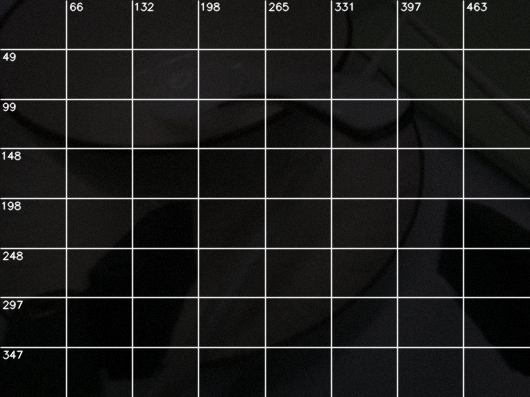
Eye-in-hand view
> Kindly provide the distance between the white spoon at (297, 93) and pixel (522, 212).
140mm
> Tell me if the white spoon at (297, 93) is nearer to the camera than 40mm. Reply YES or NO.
NO
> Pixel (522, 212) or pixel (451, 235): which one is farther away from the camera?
pixel (522, 212)
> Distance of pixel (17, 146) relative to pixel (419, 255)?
178mm
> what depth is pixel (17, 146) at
157mm
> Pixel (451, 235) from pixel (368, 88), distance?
44mm
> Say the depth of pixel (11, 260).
128mm
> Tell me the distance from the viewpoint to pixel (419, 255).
151mm
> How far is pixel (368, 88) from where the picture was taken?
78mm
